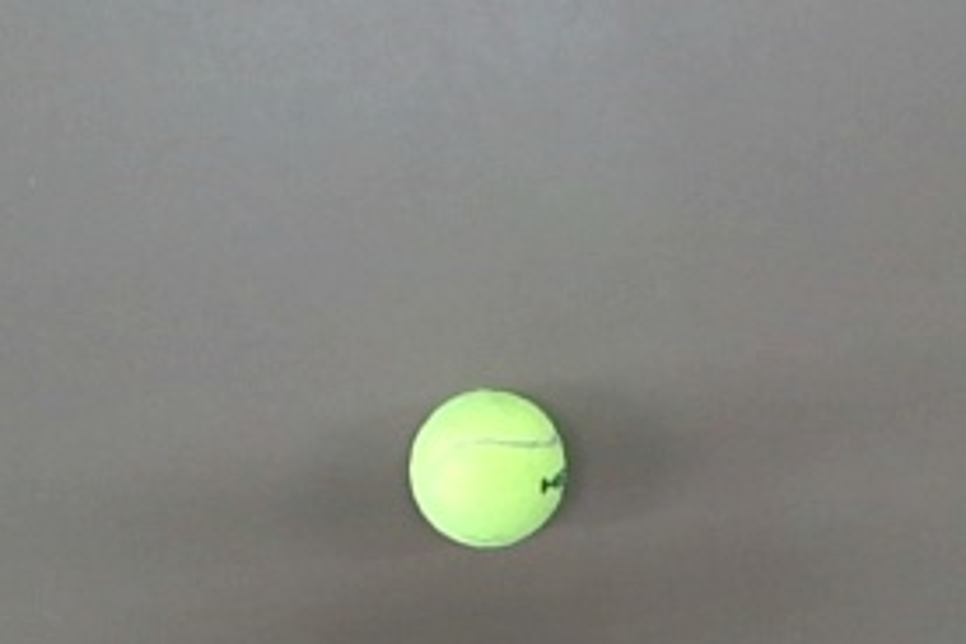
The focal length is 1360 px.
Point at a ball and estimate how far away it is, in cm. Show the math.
Position in the image: (484, 453)
Edges: (488, 390), (488, 547)
Apparent size = 547 − 390 = 157 px
True size ≈ 6.5 cm
Distance = focal length × true size / apparent size = 1360 × 6.5 / 157 = 56.3 cm
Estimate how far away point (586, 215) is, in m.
0.60
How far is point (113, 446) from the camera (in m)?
0.60
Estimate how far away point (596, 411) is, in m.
0.61
